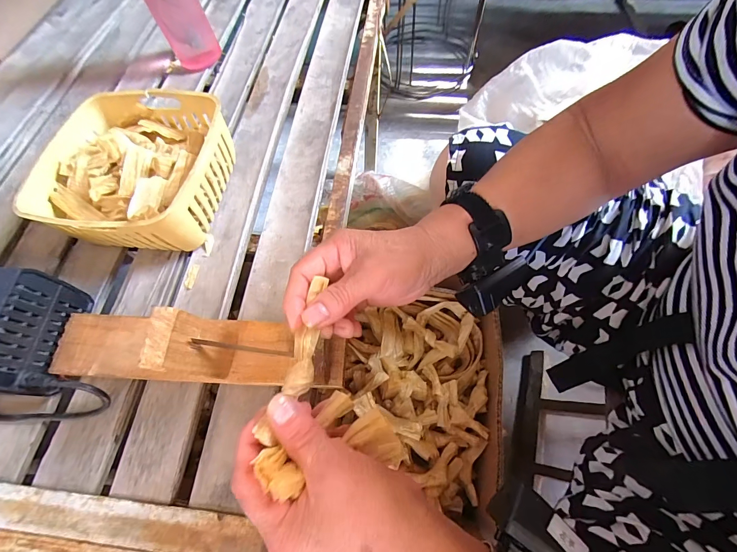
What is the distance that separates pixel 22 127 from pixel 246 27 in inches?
14.39

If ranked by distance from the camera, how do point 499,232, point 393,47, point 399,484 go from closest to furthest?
point 399,484, point 499,232, point 393,47

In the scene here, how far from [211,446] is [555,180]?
0.39m

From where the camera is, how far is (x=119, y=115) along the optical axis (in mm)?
422

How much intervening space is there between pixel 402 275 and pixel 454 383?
0.26 meters

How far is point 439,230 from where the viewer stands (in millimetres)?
272

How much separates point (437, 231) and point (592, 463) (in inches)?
11.51

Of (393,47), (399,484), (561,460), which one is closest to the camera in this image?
(399,484)

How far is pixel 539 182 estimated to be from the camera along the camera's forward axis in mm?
293

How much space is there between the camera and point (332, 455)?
0.634 feet

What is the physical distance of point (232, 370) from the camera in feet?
1.06

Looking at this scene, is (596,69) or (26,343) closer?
(26,343)

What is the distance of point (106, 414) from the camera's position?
33.3 centimetres

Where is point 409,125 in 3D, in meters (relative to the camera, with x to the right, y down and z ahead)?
(0.127, -0.463, 1.065)

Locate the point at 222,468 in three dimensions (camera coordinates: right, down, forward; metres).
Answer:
(-0.131, 0.174, 0.312)

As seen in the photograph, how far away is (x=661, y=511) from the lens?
284mm

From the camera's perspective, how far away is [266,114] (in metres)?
0.48

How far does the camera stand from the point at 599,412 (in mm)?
565

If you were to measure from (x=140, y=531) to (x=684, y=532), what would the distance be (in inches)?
17.13

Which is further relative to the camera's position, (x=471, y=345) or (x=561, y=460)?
(x=561, y=460)

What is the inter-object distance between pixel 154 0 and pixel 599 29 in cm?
159.3

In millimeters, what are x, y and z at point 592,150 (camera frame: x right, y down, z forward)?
(184, -103, 285)

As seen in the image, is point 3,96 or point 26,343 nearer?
point 26,343
